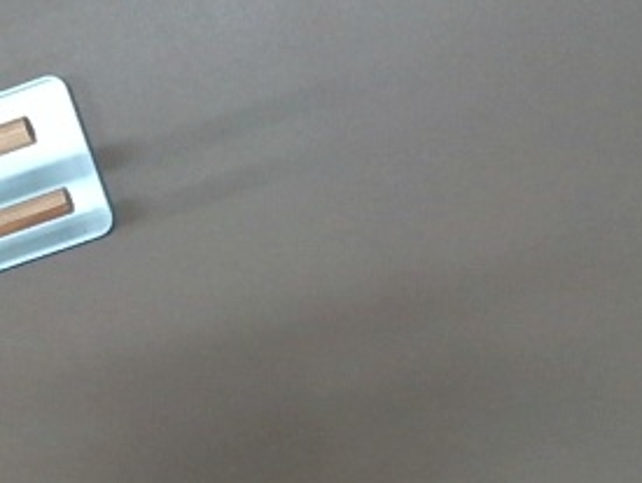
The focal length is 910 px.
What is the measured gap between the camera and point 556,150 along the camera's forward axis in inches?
23.01

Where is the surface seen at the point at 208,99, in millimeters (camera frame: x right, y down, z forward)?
(-71, -90, 565)

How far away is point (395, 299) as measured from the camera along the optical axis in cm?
59.0

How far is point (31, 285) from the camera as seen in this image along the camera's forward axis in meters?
0.572

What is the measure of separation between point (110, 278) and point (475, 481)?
272mm

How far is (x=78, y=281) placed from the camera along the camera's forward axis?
574 millimetres

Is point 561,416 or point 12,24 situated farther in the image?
point 561,416

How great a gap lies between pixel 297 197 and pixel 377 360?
118 millimetres

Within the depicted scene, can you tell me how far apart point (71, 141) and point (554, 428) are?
36.2 centimetres

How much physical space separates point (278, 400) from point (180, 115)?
0.639ft

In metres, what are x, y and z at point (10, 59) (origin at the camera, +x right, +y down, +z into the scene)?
(-0.196, -0.115, 0.552)

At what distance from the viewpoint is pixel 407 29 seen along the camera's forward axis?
56.8cm

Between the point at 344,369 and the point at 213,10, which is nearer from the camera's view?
the point at 213,10

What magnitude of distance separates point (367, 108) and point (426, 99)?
3.7 cm

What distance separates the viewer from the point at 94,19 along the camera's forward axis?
553 millimetres

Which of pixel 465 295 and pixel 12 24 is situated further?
pixel 465 295

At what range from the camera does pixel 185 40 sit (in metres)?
0.559

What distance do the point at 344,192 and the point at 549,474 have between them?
0.230 metres

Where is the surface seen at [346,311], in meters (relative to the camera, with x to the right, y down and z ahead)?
(0.015, 0.045, 0.589)

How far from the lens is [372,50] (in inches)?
22.37

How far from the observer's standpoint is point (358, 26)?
56.6 cm
